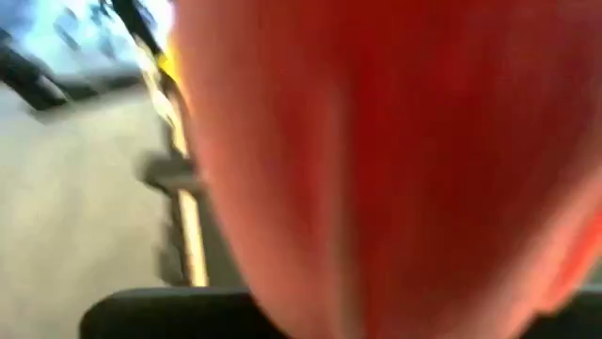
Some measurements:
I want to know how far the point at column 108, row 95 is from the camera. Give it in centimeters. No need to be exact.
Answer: 68 centimeters
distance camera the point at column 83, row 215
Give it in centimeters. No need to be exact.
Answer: 146 centimeters
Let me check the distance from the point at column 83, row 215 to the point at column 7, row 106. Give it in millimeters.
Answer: 1180 millimeters
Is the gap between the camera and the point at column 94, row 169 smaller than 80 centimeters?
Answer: no
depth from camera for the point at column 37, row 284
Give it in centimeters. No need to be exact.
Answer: 128 centimeters
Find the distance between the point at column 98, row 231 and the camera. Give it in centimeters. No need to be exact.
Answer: 140 centimeters
